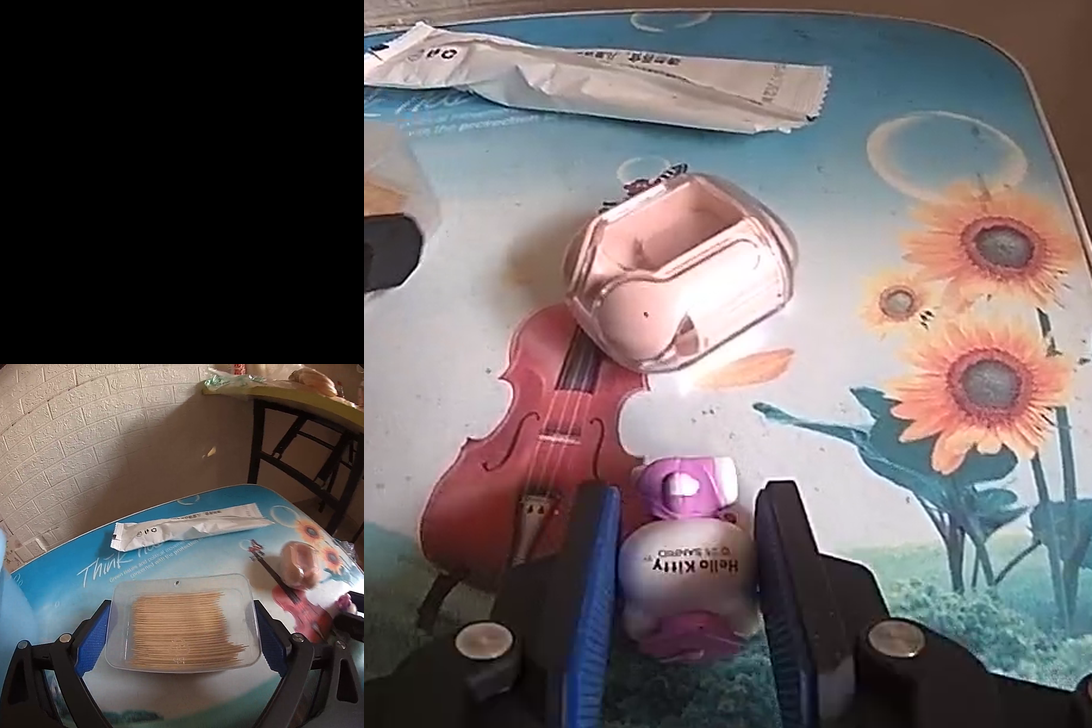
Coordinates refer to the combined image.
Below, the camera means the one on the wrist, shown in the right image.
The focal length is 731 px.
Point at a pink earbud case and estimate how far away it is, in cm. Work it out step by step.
Pixel: (676, 287)
Endpoints: (583, 331), (767, 208)
Size in the image = sqrt((767 - 583)^2 + (331 - 208)^2) = 221 px
Actual size: about 4.6 cm
Distance from the camera = focal length * actual size / size in the image = 731 * 4.6 / 221 = 15.2 cm
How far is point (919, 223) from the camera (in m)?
0.19
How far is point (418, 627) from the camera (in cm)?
12.1
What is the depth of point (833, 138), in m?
0.22
